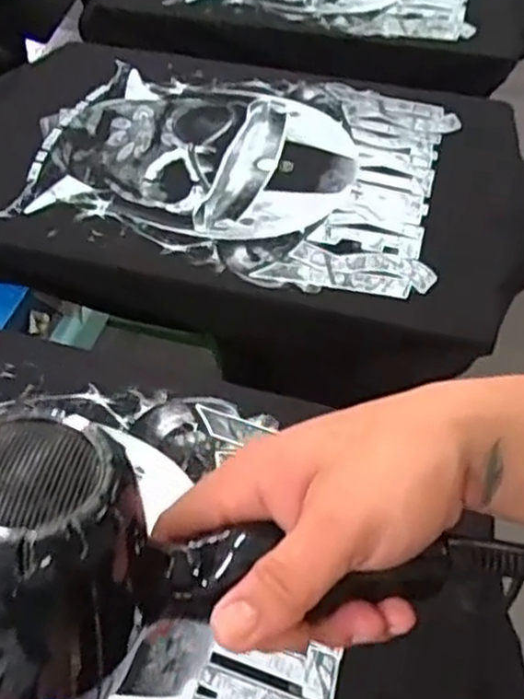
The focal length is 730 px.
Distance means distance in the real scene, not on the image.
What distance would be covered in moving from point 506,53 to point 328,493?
898mm

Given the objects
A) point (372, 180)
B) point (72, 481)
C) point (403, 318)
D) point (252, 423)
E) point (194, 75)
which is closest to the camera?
point (72, 481)

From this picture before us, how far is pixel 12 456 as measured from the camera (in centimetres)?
24.8

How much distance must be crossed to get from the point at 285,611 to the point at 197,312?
1.570ft

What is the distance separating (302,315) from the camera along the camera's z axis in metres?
0.690

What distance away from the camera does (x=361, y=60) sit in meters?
1.015

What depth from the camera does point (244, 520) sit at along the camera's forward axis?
0.304 m

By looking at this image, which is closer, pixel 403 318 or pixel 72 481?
pixel 72 481

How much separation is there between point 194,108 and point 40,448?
71.2cm

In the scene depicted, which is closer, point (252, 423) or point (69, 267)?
point (252, 423)

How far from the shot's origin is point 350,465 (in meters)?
0.282

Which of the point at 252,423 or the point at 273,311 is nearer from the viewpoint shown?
the point at 252,423

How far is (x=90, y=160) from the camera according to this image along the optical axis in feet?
2.641

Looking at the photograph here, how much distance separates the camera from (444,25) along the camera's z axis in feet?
3.311

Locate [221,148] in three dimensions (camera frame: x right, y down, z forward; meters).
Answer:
(-0.047, -0.231, 0.825)

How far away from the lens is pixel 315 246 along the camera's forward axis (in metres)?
0.721

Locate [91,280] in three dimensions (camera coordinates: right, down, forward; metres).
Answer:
(-0.170, -0.069, 0.721)

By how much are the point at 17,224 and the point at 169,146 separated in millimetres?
197

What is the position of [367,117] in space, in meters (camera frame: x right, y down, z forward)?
(0.128, -0.280, 0.866)

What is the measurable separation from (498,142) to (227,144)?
1.022 ft

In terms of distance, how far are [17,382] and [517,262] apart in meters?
0.486

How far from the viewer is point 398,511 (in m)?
0.274

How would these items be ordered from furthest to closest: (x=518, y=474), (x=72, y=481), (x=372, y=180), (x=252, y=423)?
(x=372, y=180)
(x=252, y=423)
(x=518, y=474)
(x=72, y=481)
